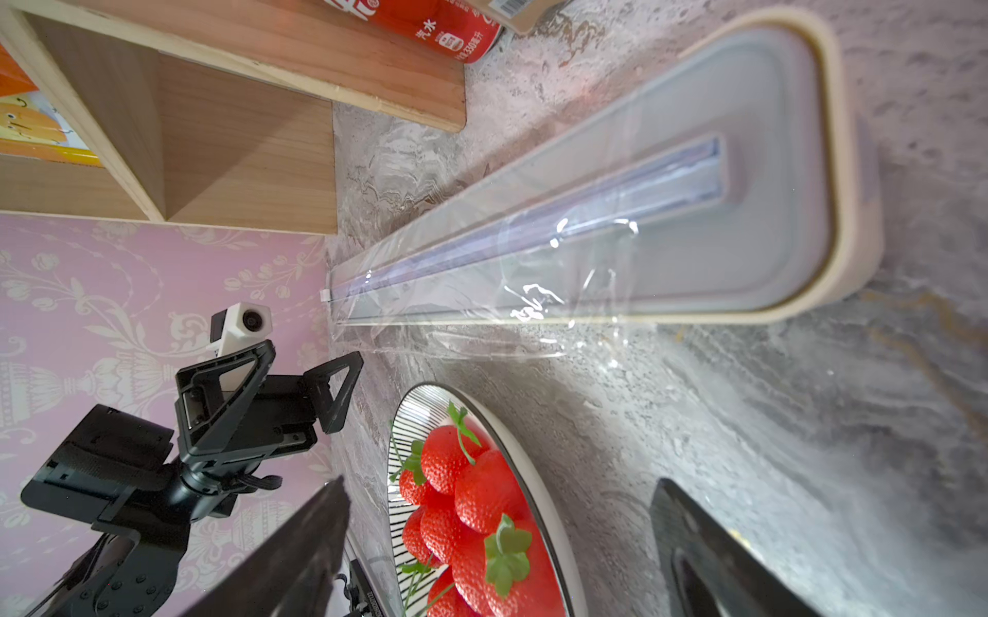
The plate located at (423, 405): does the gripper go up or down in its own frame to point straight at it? Down
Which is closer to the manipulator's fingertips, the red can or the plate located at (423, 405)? The plate
